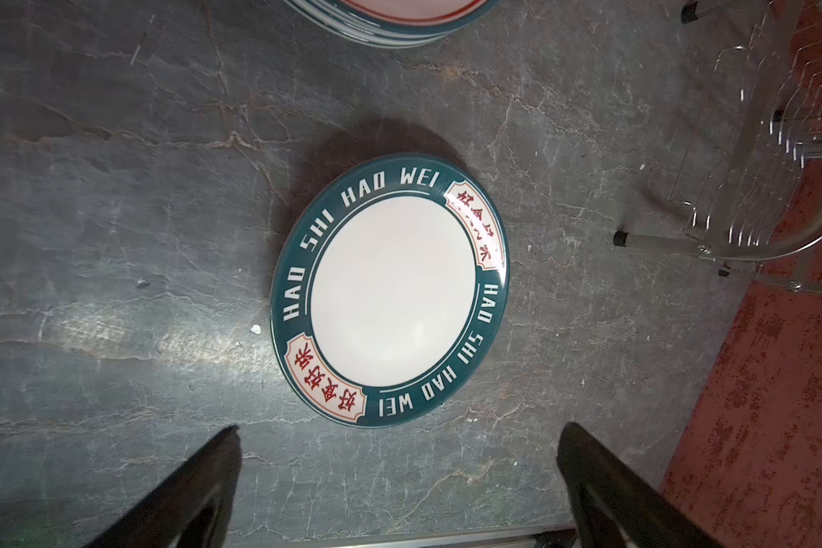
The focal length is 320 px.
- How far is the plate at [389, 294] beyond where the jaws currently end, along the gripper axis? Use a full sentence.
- Only counting the approach direction, the plate at [389, 294] is forward of the fingertip plane by 14.0 centimetres.
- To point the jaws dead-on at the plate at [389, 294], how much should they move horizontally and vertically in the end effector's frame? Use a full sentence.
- Aligning the claw with the plate at [389, 294] in the tool frame takes 0.8 centimetres to the left and 4.2 centimetres down.
